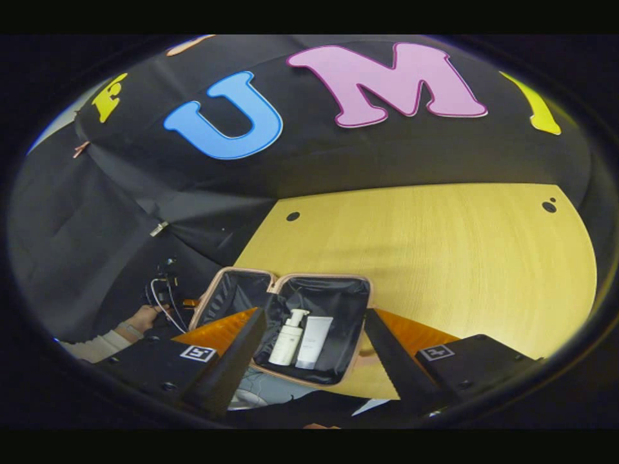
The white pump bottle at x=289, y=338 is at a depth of 13 inches.
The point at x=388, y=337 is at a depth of 4 inches.
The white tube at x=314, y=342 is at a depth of 13 inches.
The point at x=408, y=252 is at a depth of 17 inches.
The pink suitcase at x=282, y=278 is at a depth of 18 inches.
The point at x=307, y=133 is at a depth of 18 inches.
